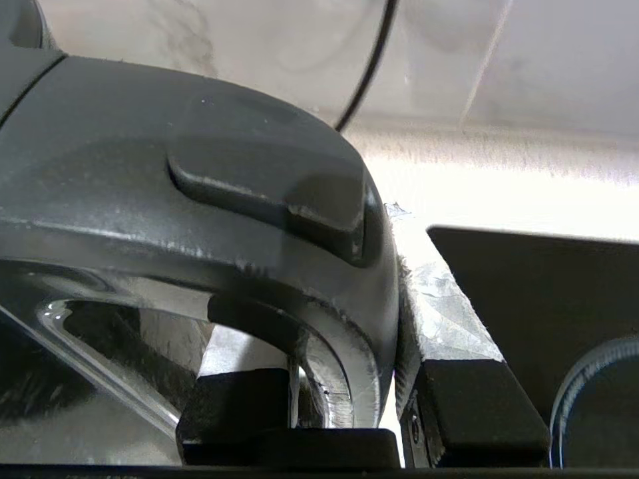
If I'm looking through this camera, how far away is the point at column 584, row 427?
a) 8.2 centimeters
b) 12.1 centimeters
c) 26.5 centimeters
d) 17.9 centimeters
c
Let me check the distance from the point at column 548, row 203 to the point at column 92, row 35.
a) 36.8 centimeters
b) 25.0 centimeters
a
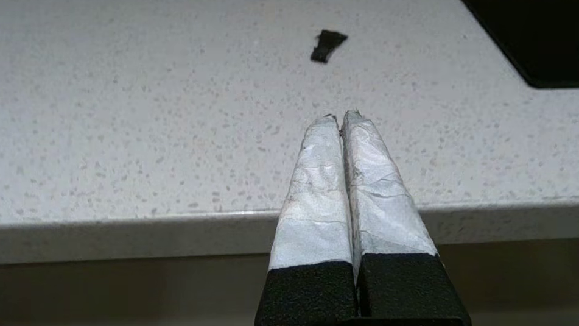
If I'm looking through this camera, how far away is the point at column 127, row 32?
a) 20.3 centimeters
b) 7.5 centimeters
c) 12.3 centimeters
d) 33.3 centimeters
d
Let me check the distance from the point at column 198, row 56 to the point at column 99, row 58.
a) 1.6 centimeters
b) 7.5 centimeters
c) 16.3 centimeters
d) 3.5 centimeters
b
